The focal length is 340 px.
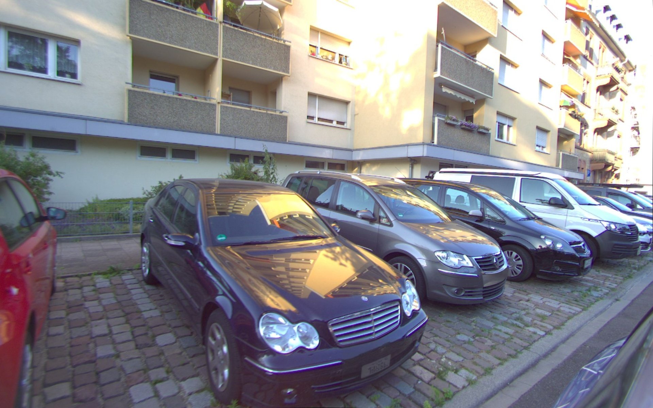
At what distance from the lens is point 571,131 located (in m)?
24.5

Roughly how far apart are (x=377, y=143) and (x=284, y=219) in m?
11.3

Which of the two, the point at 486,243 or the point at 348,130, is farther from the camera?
the point at 348,130

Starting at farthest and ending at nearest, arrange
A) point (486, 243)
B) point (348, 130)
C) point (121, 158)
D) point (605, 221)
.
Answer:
point (348, 130), point (121, 158), point (605, 221), point (486, 243)

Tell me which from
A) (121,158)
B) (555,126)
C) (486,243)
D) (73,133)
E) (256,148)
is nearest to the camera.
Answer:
(486,243)

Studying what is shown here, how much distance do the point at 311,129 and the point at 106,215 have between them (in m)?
8.81

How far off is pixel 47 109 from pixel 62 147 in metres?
1.08

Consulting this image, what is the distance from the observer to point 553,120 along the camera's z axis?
21.4m

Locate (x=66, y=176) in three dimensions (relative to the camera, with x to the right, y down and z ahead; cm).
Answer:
(-769, -69, 1014)

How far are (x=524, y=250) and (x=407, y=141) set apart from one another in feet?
28.3

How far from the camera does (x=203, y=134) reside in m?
11.6

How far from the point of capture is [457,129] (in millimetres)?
13986

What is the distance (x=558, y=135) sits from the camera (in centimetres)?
2214

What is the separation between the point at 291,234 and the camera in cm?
341

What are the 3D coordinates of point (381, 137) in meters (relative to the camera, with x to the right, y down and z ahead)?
(2.63, -2.64, 14.87)

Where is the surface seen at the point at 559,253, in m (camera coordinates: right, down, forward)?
(3.81, 0.83, 5.41)

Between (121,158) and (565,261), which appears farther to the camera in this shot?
(121,158)

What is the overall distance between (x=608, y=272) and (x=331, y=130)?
11.2 metres

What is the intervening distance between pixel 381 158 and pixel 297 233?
12.3m

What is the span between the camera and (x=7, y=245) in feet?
6.10

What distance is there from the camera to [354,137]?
16206 mm

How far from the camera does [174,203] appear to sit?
3825 millimetres

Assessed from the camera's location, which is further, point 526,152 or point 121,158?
point 526,152
